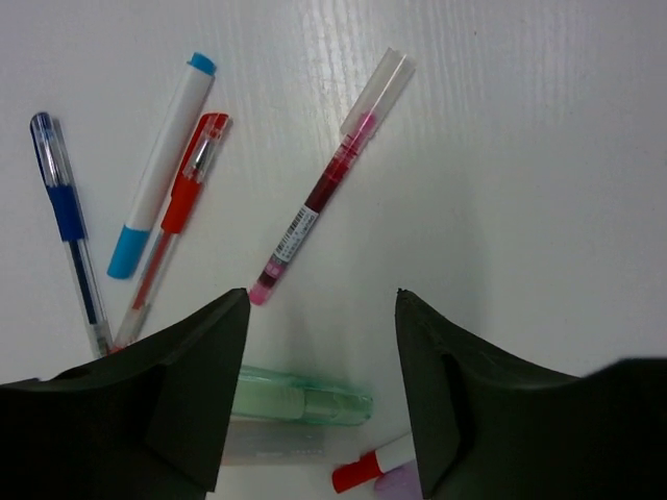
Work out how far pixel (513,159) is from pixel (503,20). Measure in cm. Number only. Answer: 6.3
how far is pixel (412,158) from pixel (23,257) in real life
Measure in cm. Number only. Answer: 22.0
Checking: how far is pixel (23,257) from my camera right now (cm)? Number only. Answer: 22.7
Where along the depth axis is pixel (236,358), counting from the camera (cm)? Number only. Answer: 13.4
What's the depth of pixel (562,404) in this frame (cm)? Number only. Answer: 4.4
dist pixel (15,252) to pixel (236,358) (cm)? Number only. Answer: 17.8
